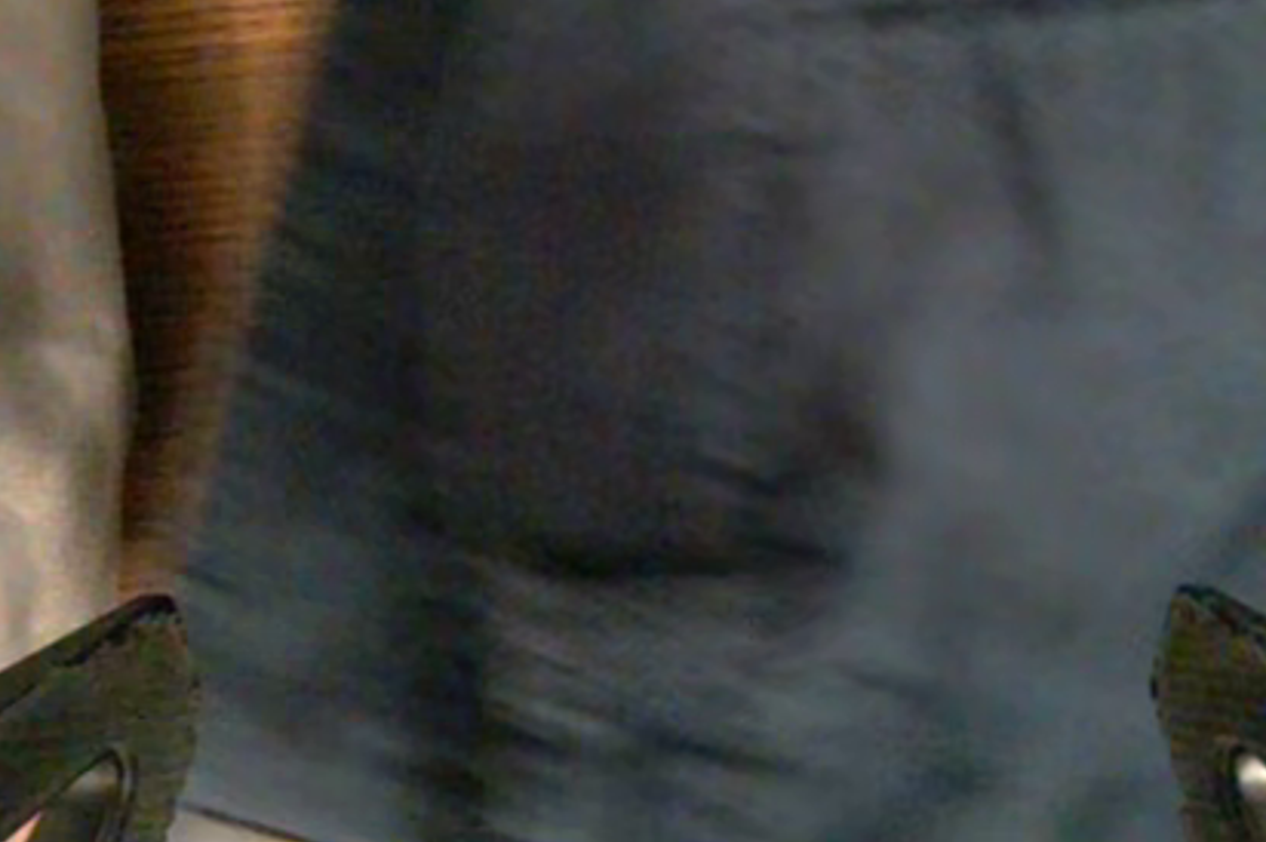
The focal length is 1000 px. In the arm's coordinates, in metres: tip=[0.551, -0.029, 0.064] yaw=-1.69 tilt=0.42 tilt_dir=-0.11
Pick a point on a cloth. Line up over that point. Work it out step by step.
Cloth: pixel (969, 235)
Going straight down, the gripper lands at: (679, 482)
Offset right in the picture: about 0.046 m
Offset up in the picture: about 0.042 m
Picture right, in the arm's axes = (cos(yaw), sin(yaw)) = (cos(-1.69), sin(-1.69)) = (-0.119, -0.993)
Picture up, in the arm's axes = (-sin(yaw), cos(yaw)) = (0.993, -0.119)
Move = offset right * picture right + offset up * picture up = 0.046 * (-0.119, -0.993) + 0.042 * (0.993, -0.119) = (0.036, -0.051) m
New position = tip + move = (0.551, -0.029) + (0.036, -0.051) = (0.587, -0.080) m
Length of the move = sqrt(0.036^2 + (-0.051)^2) = 0.062 m
Lined up before moving (within 0.02 m)? 0.062 >= 0.02, so no
